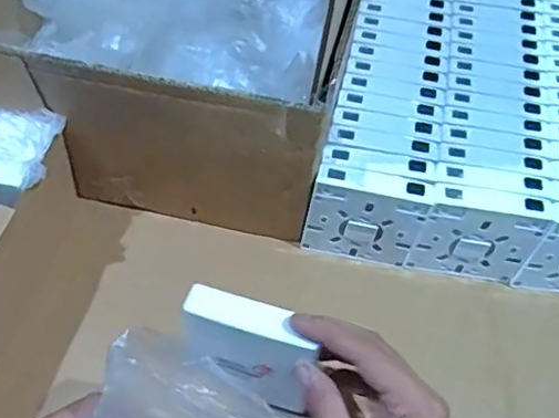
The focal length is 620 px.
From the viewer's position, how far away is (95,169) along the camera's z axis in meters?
0.487

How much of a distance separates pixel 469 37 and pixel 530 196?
18.4cm

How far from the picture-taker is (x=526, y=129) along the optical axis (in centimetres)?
50.4

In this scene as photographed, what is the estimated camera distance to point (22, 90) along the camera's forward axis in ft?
1.399

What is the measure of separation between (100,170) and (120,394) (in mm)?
230

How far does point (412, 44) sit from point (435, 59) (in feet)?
0.085

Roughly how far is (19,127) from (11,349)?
160 millimetres

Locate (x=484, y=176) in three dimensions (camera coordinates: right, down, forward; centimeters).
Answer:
(15.2, -2.4, 46.8)

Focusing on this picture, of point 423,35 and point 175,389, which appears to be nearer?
point 175,389

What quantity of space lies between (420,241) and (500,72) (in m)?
0.177

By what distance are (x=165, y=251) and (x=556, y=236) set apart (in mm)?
299

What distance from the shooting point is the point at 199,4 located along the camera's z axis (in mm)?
559

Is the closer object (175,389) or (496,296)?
(175,389)

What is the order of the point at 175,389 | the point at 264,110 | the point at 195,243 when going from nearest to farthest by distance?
the point at 175,389 < the point at 264,110 < the point at 195,243

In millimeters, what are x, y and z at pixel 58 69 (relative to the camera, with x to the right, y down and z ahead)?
(-151, -96, 414)

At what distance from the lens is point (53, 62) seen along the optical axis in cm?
41.1

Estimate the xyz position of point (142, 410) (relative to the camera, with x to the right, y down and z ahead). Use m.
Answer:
(-0.070, 0.102, 0.309)

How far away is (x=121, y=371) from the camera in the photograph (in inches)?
11.84

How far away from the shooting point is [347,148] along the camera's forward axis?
471 mm

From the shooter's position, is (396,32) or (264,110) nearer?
(264,110)

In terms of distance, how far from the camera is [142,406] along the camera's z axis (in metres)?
0.308

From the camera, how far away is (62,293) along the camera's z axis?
46.5 cm

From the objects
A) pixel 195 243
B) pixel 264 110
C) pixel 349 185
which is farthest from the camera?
pixel 195 243
